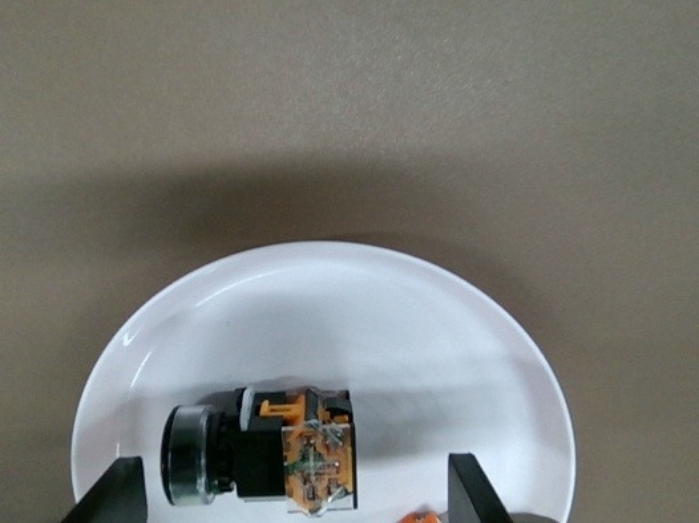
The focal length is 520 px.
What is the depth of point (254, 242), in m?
0.19
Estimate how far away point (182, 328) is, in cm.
18.8
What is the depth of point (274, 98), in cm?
17.6
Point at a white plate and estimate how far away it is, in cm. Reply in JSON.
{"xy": [443, 374], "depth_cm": 19.6}
